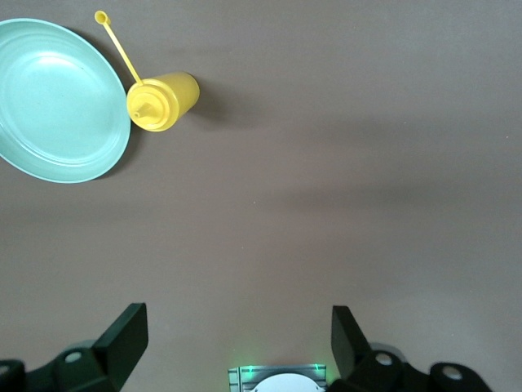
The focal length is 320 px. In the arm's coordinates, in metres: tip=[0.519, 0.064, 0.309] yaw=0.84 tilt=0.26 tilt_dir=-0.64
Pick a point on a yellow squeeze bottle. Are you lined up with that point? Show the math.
Yellow squeeze bottle: pixel (158, 100)
Going straight down, the gripper lands at: (247, 158)
Offset right in the picture ≈ -0.073 m
Offset up in the picture ≈ 0.095 m
Picture right, in the arm's axes = (cos(yaw), sin(yaw)) = (cos(0.84), sin(0.84)) = (0.667, 0.745)
Picture up, in the arm's axes = (-sin(yaw), cos(yaw)) = (-0.745, 0.667)
Move = offset right × picture right + offset up × picture up = -0.073 × (0.667, 0.745) + 0.095 × (-0.745, 0.667) = (-0.119, 0.009) m
New position = tip + move = (0.519, 0.064) + (-0.119, 0.009) = (0.400, 0.073) m
Distance to move = √((-0.119)² + 0.009²) = 0.119 m
Lined up (within 0.02 m)? 0.119 ≥ 0.02, so no
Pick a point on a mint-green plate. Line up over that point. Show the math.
Mint-green plate: pixel (66, 122)
Going straight down, the gripper lands at: (247, 158)
Offset right in the picture ≈ -0.240 m
Offset up in the picture ≈ 0.058 m
Picture right, in the arm's axes = (cos(yaw), sin(yaw)) = (cos(0.84), sin(0.84)) = (0.667, 0.745)
Picture up, in the arm's axes = (-sin(yaw), cos(yaw)) = (-0.745, 0.667)
Move = offset right × picture right + offset up × picture up = -0.240 × (0.667, 0.745) + 0.058 × (-0.745, 0.667) = (-0.203, -0.140) m
New position = tip + move = (0.519, 0.064) + (-0.203, -0.140) = (0.316, -0.076) m
Distance to move = √((-0.203)² + (-0.140)²) = 0.247 m
Lined up already (within 0.02 m)? 0.247 ≥ 0.02, so no
